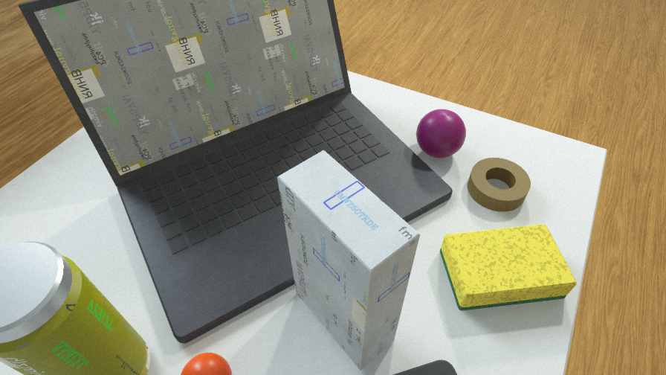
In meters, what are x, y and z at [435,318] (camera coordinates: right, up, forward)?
(0.092, -0.118, 0.391)

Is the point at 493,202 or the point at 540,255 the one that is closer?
the point at 540,255

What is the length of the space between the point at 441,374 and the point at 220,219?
0.845 feet

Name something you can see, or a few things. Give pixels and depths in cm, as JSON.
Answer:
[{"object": "laptop", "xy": [219, 134], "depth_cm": 52.0}, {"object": "ball", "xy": [441, 133], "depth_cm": 48.0}, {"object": "sponge", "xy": [505, 267], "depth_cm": 39.1}]

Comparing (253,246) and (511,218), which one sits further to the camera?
(511,218)

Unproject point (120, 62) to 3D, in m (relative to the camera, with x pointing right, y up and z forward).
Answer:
(-0.217, 0.127, 0.443)

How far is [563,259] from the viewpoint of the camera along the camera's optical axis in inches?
15.58

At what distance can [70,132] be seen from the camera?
2.280ft

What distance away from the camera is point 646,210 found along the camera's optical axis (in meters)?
1.420

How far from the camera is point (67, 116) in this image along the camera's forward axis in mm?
681

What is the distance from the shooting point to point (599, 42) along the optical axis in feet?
6.794

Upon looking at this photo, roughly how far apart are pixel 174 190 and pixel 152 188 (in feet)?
0.084

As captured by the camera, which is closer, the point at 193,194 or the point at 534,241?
the point at 534,241

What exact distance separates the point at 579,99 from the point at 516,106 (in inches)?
10.78

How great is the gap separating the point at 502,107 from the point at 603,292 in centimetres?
82.6

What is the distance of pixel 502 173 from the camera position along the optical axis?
0.489 meters

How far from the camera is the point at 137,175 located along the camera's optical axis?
49.1cm

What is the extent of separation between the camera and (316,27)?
1.742 ft
